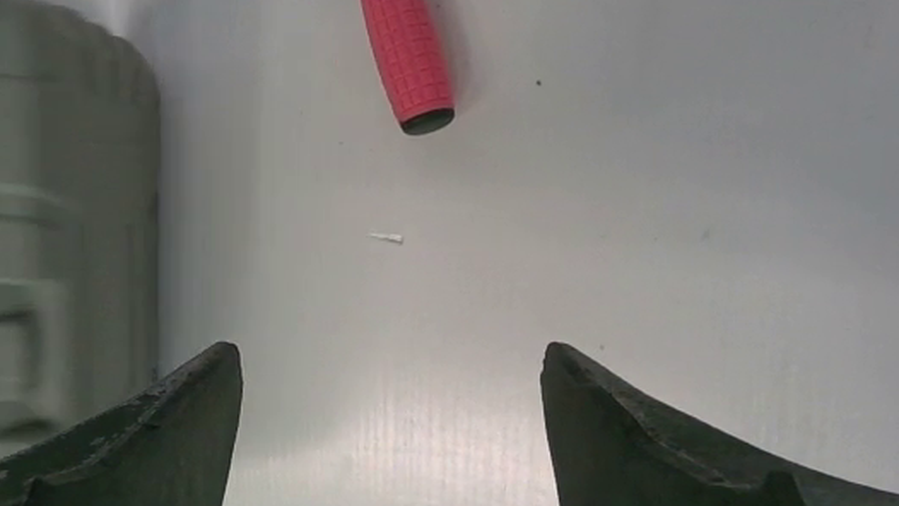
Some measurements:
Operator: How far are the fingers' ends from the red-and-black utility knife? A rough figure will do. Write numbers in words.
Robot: twelve centimetres
